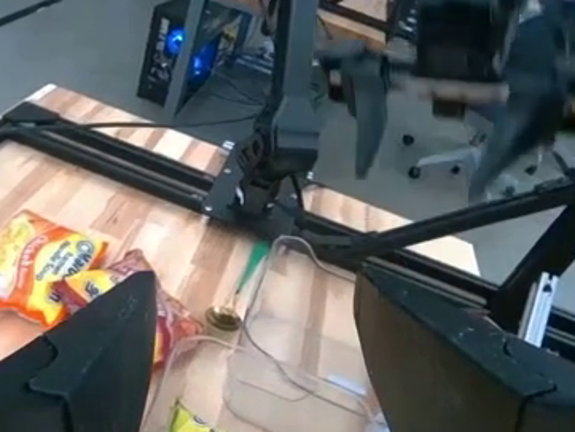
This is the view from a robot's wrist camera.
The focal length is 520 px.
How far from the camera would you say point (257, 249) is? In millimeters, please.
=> ~694 mm
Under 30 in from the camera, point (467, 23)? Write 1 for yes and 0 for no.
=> 1
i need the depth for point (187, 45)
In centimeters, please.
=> ~207.3 cm
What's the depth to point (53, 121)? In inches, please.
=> ~28.9 in
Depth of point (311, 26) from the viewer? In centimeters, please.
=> ~61.7 cm
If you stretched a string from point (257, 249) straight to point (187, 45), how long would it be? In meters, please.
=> ~1.612 m
